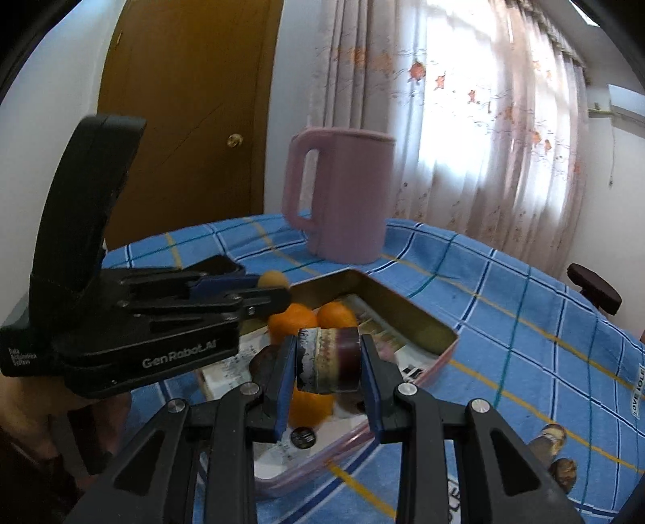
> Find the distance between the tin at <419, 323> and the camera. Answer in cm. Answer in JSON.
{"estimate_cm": 22.9}
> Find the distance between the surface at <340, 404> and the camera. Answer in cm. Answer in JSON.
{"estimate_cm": 17.8}
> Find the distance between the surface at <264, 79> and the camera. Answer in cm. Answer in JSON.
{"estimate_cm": 75.6}
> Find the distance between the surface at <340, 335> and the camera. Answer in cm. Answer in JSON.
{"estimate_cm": 11.5}
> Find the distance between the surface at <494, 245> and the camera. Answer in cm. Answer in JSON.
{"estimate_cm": 122.5}
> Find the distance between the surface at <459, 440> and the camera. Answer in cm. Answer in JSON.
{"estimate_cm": 6.1}
